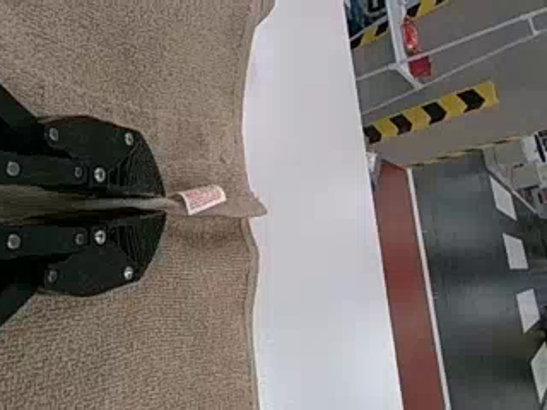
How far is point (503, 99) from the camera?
1820 millimetres

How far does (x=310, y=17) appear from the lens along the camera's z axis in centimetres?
42.5

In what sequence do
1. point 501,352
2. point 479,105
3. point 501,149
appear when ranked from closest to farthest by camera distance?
1. point 479,105
2. point 501,352
3. point 501,149

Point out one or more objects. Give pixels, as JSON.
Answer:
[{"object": "pale label", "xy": [202, 199]}]

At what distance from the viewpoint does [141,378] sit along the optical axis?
19.3 centimetres

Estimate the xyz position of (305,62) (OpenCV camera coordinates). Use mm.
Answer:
(34, -152, 393)

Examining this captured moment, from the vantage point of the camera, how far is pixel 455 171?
4.28m

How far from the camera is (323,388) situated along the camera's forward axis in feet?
0.99

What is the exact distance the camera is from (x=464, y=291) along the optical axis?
3530 millimetres

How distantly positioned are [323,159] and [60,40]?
0.820 feet

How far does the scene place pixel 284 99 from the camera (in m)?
0.35

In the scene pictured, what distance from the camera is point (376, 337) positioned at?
0.38 meters

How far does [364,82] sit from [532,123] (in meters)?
1.03

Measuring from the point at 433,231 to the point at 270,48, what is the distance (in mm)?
3172

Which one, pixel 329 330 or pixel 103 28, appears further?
pixel 329 330

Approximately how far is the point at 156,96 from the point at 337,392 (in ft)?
0.90

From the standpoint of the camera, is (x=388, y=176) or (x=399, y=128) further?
(x=388, y=176)

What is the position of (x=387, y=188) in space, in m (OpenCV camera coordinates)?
(0.805, -0.115, 2.591)
